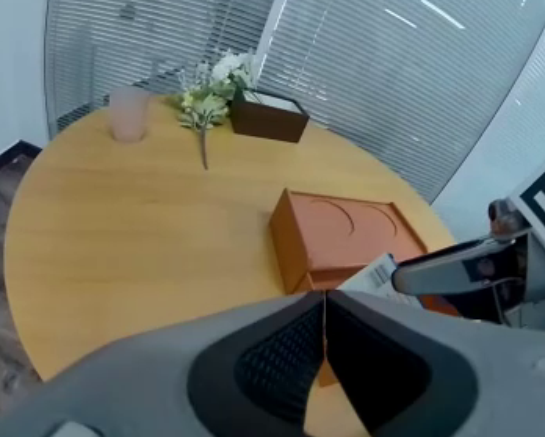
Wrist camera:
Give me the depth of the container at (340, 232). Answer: 358 mm
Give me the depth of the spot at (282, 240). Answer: 369 mm
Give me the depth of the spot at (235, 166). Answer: 526 mm
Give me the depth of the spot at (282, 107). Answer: 661 mm
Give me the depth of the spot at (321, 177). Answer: 606 mm
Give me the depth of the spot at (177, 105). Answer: 647 mm
